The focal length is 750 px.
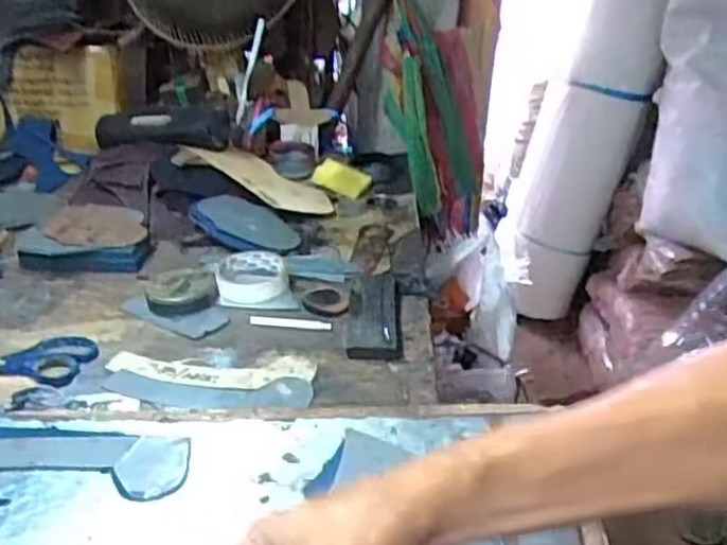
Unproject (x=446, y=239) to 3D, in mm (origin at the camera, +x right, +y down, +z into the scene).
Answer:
(140, -56, 1261)

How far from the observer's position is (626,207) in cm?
217.7

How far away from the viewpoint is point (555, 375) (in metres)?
2.216

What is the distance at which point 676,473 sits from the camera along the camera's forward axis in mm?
353

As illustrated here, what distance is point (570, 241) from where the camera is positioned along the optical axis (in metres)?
2.227

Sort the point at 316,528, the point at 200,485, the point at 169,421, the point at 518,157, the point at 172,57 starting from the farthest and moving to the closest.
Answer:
the point at 518,157, the point at 172,57, the point at 169,421, the point at 200,485, the point at 316,528

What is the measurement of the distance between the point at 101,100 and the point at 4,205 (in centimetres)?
26.1

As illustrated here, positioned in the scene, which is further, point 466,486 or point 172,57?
point 172,57

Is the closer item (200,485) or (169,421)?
(200,485)

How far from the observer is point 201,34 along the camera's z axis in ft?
4.334

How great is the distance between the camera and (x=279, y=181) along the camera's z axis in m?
1.120

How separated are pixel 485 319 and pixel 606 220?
118.2 cm

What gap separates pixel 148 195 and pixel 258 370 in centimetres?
43.8

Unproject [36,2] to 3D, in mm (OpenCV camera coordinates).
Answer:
(-488, -402, 1116)

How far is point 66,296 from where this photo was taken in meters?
0.872

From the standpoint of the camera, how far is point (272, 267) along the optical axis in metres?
0.923

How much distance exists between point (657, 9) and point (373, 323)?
76.36 inches

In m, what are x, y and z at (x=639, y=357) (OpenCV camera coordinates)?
(0.693, 0.214, 1.879)

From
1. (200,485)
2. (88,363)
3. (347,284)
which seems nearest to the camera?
(200,485)

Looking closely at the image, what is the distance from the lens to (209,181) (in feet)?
3.602

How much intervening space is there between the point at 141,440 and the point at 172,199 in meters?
0.535

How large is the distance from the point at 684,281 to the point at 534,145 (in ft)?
1.870

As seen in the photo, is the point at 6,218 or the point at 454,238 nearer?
the point at 6,218
